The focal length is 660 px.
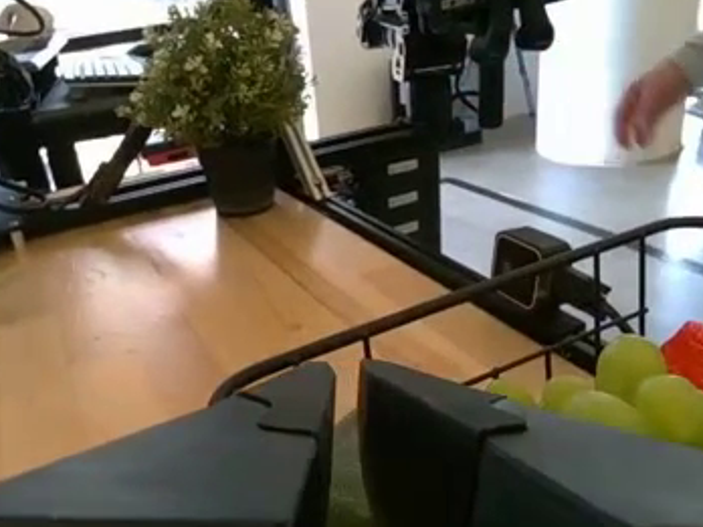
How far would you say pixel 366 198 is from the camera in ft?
3.03

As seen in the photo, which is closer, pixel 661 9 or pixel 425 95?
pixel 425 95

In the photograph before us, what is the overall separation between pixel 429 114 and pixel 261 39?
371mm

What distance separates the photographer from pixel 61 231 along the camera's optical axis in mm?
717

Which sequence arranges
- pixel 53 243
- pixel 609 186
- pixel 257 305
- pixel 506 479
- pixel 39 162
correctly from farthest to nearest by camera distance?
pixel 609 186
pixel 39 162
pixel 53 243
pixel 257 305
pixel 506 479

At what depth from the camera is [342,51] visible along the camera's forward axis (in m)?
3.13

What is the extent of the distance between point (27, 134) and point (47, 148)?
3.9cm

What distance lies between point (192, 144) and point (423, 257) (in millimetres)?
265

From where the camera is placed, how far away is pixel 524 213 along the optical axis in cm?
282.6

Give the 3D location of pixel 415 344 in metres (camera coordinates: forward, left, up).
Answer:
(0.442, -0.041, -0.054)

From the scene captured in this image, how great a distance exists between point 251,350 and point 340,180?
0.47 m

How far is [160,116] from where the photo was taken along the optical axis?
0.63 metres

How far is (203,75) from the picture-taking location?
60.9 cm

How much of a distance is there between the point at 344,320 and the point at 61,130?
79.8 cm

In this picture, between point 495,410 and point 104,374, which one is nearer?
point 495,410

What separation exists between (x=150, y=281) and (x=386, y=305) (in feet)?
0.73

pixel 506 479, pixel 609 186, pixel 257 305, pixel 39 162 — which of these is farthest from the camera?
pixel 609 186

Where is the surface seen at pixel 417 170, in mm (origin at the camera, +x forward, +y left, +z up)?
(957, -91, 133)

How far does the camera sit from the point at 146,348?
18.36 inches

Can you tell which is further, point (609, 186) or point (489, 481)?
point (609, 186)

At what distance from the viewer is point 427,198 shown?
981 mm

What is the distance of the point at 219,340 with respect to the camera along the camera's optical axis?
46.8 centimetres

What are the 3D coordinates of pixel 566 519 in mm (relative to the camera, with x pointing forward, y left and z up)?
(47, -15, -18)
